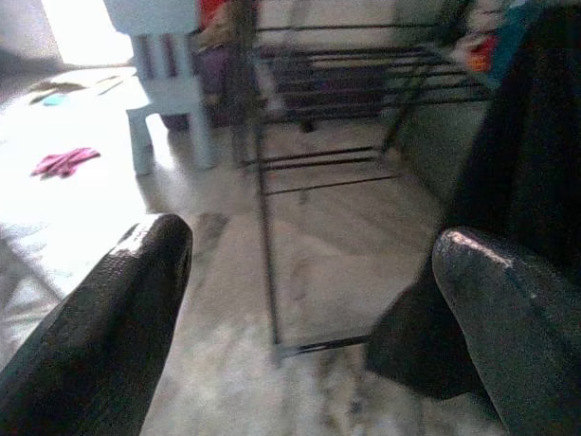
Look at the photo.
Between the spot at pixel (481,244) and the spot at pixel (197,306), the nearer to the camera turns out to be the spot at pixel (481,244).
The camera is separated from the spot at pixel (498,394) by 7.7 centimeters.
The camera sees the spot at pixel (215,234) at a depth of 118.3 centimeters.
